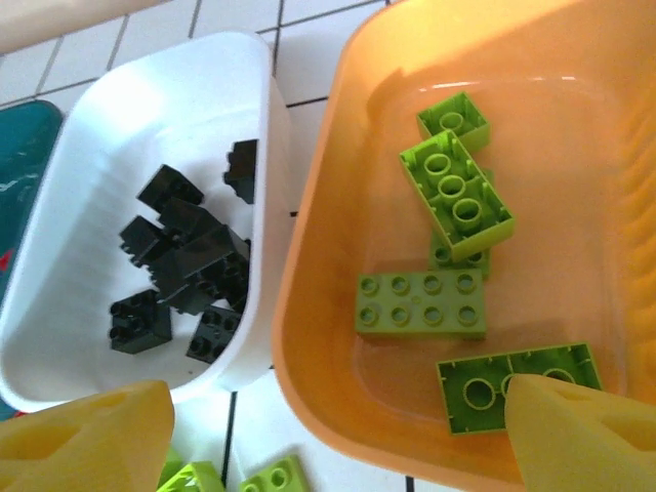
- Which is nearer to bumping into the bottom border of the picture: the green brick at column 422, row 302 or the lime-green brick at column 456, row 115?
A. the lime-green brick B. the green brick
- B
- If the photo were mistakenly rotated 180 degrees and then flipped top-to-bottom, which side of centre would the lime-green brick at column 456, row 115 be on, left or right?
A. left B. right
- A
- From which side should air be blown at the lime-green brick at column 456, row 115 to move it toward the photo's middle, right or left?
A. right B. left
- A
